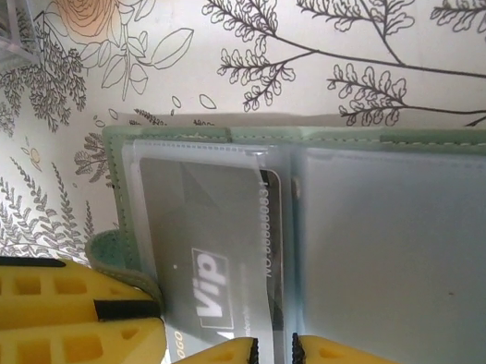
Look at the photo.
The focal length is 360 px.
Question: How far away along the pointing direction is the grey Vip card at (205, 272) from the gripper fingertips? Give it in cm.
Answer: I'd say 2.7 cm.

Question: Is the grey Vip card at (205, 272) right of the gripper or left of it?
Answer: That's left.

